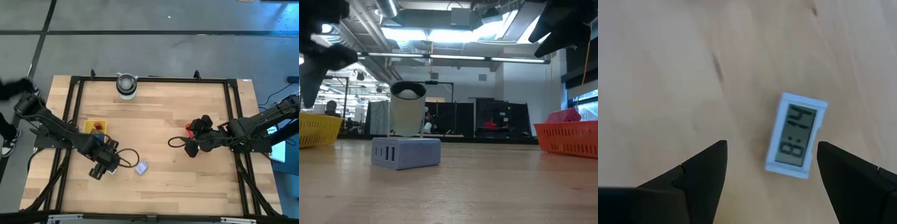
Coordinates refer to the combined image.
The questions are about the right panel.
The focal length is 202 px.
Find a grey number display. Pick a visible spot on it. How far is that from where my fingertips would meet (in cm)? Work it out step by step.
Where the fingertips would meet: pixel (771, 149), depth ≈ 11.0 cm
Grey number display: pixel (796, 135), depth ≈ 16.6 cm
Forward = object depth - fingertip depth = 16.6 - 11.0 = 5.6 cm
Right of the fingertips ≈ 2.5 cm
Down from the fingertips ≈ -0.2 cm
Total distance = √(forward² + right² + down²) = √(5.6² + 2.5² + (-0.2)²) = 6.1 cm
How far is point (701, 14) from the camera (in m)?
0.172
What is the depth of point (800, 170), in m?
0.165
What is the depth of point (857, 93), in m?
0.177
